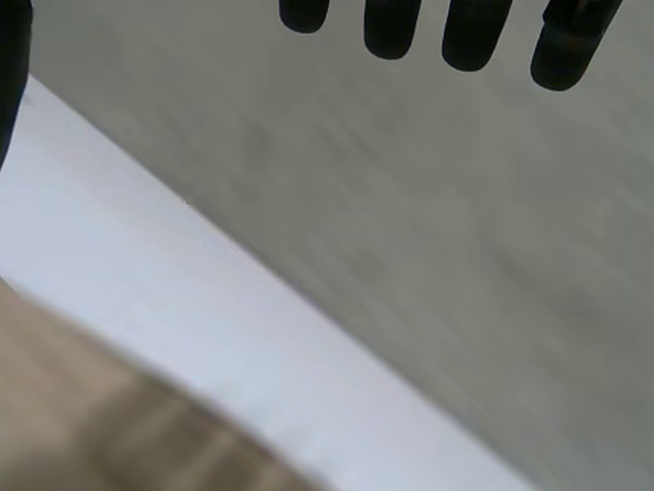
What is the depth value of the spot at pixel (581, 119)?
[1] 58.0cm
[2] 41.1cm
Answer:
1
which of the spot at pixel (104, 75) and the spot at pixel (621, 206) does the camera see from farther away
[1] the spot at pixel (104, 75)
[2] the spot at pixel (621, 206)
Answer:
1
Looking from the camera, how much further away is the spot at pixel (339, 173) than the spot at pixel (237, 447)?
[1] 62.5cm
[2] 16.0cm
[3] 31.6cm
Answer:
3
